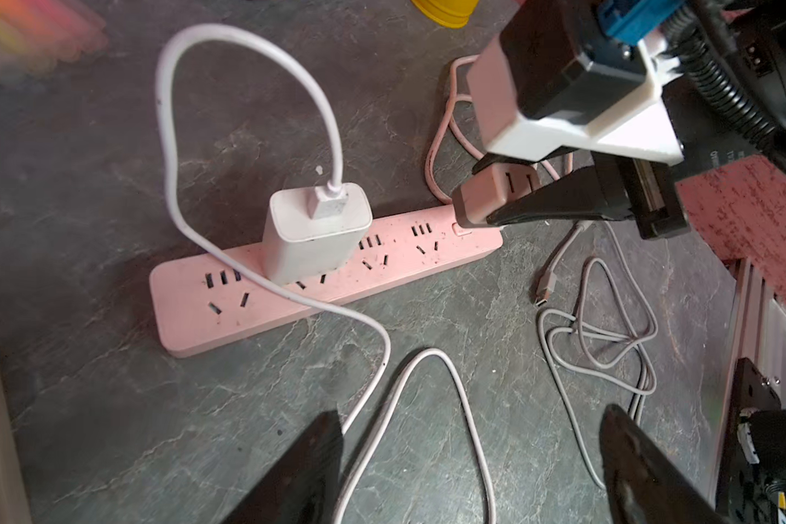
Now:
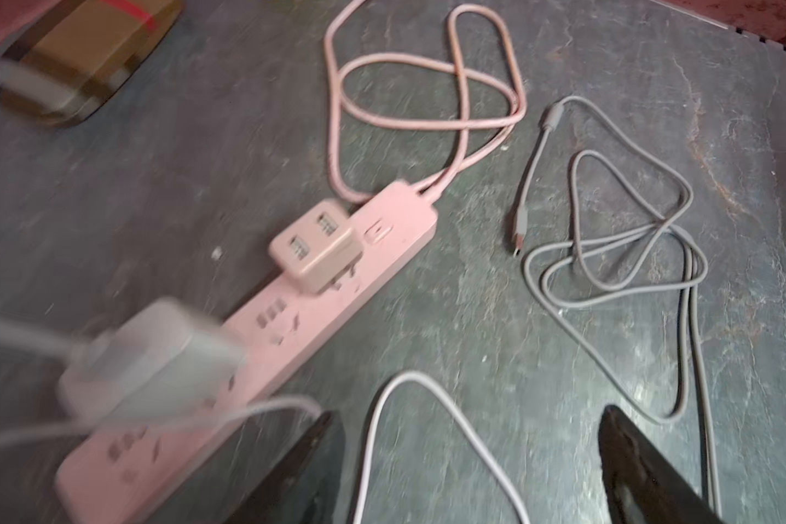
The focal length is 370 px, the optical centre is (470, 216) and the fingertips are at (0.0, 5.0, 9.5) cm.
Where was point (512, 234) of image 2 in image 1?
[538, 288]
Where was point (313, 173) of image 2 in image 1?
[412, 156]
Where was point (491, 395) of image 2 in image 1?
[491, 402]
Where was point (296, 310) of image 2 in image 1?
[388, 251]
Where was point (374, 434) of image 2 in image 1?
[402, 386]
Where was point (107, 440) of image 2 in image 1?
[206, 267]
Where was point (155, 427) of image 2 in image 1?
[254, 279]
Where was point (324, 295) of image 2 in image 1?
[412, 251]
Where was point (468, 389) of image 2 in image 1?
[477, 387]
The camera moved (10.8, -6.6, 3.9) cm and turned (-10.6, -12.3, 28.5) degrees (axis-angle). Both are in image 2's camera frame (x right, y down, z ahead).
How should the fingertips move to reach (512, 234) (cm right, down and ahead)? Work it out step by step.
Same point in image 1: (538, 288)
Lens distortion: small
Corrected for the turn = (538, 288) rotated by (10.6, 12.3, -28.5) degrees = (632, 160)
Disparity in x = 632 - 512 = 120 px
Pixels from centre = 632 - 470 = 162 px
Depth = (focal length * move right - pixels from centre * move ahead) / disparity = (370 * 10.8 - 162 * 3.9) / 120 = (3996 - 631.8) / 120 = 3364.2 / 120 = 28.0 cm
Right of the camera = (x - centre x) * depth / focal length = (512 - 470) * 28.0 / 370 = 3.2 cm
Down from the camera = (y - centre y) * depth / focal length = (234 - 216) * 28.0 / 370 = 1.4 cm
From the fingertips = (right, down, depth) - fingertips = (3.2, 1.4, 28.0) - (0.0, 5.0, 9.5) = (3.2, -3.6, 18.5) cm
If I closed now, would that point be between the fingertips? no
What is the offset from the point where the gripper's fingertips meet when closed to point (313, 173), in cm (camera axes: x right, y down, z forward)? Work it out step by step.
Same point in image 1: (412, 156)
Lens distortion: small
Corrected for the turn = (412, 156) rotated by (10.6, 12.3, -28.5) degrees = (449, 104)
Disparity in x = 449 - 313 = 136 px
Pixels from centre = 449 - 470 = -21 px
Depth = (focal length * move right - pixels from centre * move ahead) / disparity = (370 * 10.8 - (-21) * 3.9) / 136 = (3996 - (-81.9)) / 136 = 4077.9 / 136 = 30.0 cm
Right of the camera ~ -12.7 cm
Down from the camera ~ -3.3 cm
From the fingertips = (right, down, depth) - fingertips = (-12.7, -3.3, 30.0) - (0.0, 5.0, 9.5) = (-12.7, -8.3, 20.5) cm
If I closed now, would that point be between the fingertips? no
